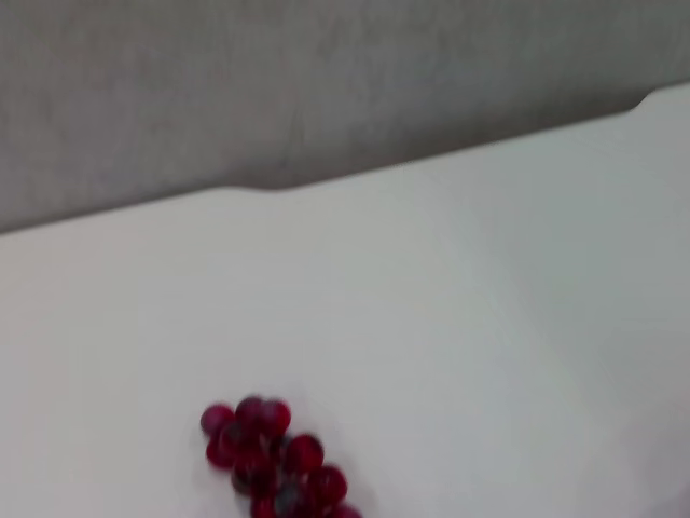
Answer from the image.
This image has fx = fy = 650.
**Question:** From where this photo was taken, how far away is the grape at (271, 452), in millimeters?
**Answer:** 308 mm

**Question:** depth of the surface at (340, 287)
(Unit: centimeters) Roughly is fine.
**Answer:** 41 cm

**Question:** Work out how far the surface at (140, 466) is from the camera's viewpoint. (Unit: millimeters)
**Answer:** 319 mm

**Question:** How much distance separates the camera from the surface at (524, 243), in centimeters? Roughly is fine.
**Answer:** 43 cm

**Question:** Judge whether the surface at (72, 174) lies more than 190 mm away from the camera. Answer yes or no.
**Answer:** yes

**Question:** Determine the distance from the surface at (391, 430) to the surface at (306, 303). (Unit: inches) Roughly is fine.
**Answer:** 4 in

